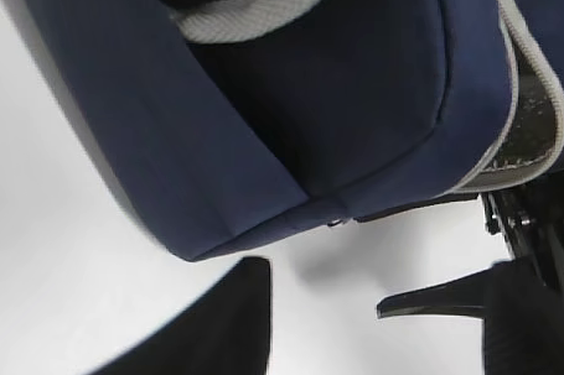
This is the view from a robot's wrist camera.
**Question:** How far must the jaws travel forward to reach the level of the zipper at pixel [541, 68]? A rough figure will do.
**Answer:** Estimated 13 centimeters.

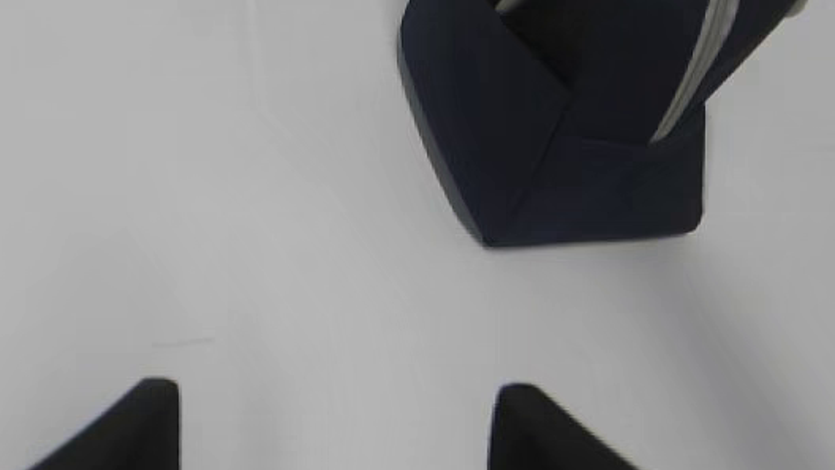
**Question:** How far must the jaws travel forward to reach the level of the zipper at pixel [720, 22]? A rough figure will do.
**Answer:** Estimated 27 centimeters.

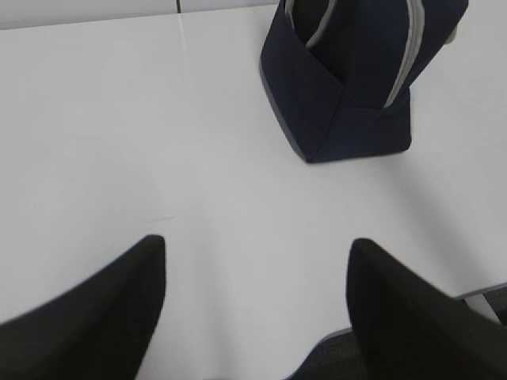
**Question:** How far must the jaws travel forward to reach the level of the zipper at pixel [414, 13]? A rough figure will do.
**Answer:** Estimated 29 centimeters.

